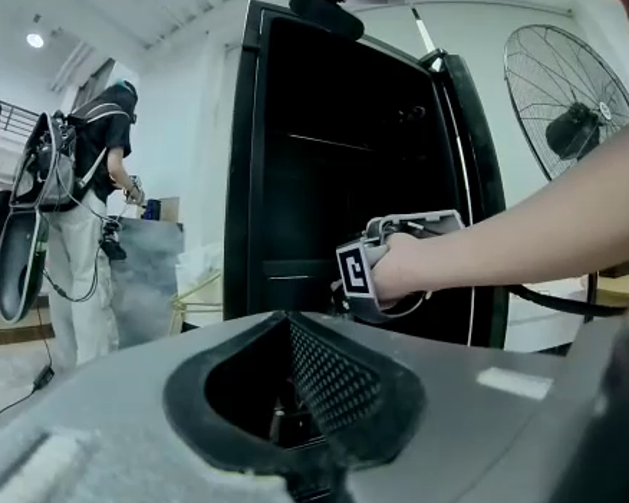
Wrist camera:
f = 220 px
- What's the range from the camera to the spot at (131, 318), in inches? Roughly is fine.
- 38 in.
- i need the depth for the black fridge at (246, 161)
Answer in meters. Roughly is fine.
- 0.18 m.
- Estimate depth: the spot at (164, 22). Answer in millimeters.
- 1068 mm.
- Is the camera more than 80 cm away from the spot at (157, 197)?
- Yes.
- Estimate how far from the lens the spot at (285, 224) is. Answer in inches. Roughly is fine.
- 20 in.
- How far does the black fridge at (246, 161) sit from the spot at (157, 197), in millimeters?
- 1691 mm.
